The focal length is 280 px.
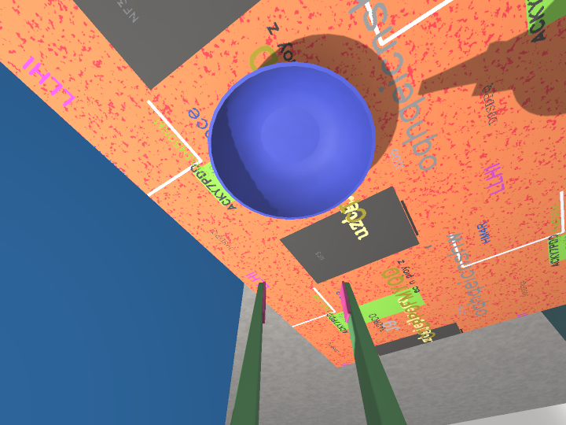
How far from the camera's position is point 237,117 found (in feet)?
0.905

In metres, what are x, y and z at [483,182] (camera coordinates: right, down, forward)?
(0.242, -0.037, 0.340)

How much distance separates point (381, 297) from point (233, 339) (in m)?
0.551

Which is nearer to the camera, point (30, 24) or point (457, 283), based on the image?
point (30, 24)

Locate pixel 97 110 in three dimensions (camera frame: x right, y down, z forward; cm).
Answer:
(-18.9, -10.4, 28.8)

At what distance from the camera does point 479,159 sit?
322 millimetres

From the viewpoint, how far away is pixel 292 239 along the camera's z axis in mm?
395

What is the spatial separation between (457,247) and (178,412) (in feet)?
2.092

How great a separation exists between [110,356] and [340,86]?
61.1 cm

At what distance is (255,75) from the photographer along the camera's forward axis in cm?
22.9

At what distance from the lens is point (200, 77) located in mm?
270

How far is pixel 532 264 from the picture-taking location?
1.397 feet

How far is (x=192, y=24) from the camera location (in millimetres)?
244

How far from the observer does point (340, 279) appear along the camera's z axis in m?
0.447

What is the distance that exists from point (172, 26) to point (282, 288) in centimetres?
37.0

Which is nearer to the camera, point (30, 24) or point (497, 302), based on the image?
point (30, 24)

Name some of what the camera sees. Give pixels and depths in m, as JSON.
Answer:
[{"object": "bowl", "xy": [292, 140], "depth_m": 0.304}]

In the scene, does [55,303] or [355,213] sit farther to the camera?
[55,303]
